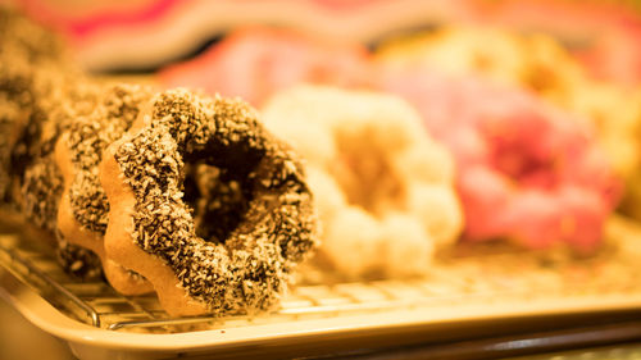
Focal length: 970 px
nearer of the chocolate glazed doughnut at (169, 218) and the doughnut at (514, 162):
the chocolate glazed doughnut
width (the doughnut at (514, 162)):
7.2 cm
distance the doughnut at (514, 162) to the chocolate glazed doughnut at (169, 218):
21.1 cm
the chocolate glazed doughnut at (169, 218) physical width:
7.1 cm
